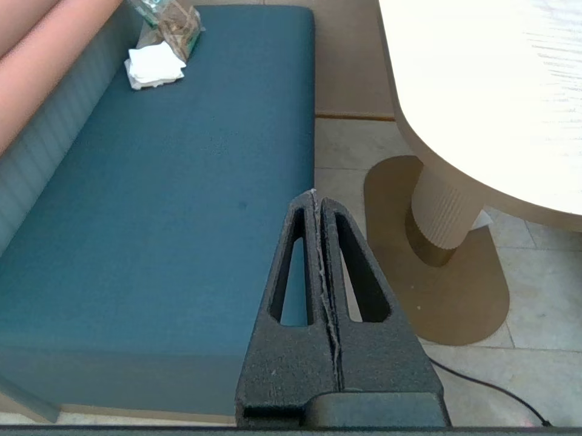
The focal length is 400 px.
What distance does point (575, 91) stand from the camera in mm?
451

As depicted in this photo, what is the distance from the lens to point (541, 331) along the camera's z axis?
41.52 inches

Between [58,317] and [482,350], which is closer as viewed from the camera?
[58,317]

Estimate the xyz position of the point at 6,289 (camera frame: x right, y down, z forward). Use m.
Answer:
(-0.456, 0.115, 0.613)

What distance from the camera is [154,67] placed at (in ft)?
3.177

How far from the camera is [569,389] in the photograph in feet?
3.160

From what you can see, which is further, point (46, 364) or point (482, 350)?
point (482, 350)

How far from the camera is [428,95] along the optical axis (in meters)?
0.434

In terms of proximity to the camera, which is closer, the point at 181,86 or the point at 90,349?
the point at 90,349

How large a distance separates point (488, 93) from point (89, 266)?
0.622 meters

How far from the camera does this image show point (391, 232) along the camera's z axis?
1.219m

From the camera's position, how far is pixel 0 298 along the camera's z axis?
23.78 inches

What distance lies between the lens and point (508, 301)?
1.089 meters

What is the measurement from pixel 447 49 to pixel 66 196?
2.264ft

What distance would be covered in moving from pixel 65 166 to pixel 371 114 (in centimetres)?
117.2

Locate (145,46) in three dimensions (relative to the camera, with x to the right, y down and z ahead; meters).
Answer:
(-0.384, -0.455, 1.033)

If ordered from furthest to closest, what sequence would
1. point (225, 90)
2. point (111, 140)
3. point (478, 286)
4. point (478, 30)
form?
point (478, 286), point (225, 90), point (111, 140), point (478, 30)

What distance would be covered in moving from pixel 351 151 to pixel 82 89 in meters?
0.914

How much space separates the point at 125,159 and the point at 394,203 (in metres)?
0.839

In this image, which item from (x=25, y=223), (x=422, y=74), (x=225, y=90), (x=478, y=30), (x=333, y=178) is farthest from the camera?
(x=333, y=178)

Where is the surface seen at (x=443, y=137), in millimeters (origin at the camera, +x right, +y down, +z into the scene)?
(148, -79, 388)

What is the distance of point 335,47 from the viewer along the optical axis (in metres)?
1.415

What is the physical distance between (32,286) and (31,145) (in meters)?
0.291
